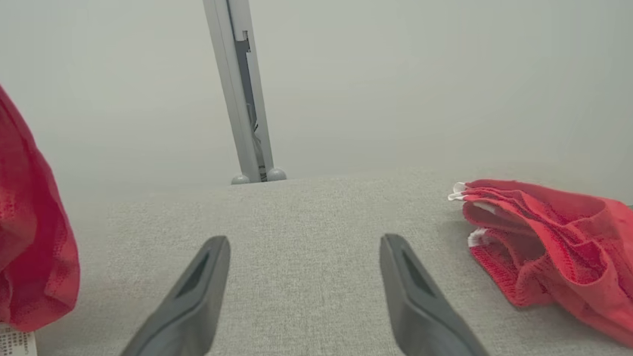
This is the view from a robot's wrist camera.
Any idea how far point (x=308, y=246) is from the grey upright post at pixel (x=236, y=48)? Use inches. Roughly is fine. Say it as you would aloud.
nineteen inches
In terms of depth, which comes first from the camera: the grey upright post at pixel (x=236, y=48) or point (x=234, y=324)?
point (x=234, y=324)
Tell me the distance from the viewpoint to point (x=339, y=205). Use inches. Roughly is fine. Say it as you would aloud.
fifteen inches
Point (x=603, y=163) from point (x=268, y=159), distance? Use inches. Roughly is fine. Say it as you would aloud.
twenty-eight inches
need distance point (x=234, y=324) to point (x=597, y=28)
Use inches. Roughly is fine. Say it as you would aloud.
thirty-one inches
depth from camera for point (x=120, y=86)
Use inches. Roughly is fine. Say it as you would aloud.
twenty-six inches
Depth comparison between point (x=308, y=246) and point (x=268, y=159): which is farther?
point (x=268, y=159)
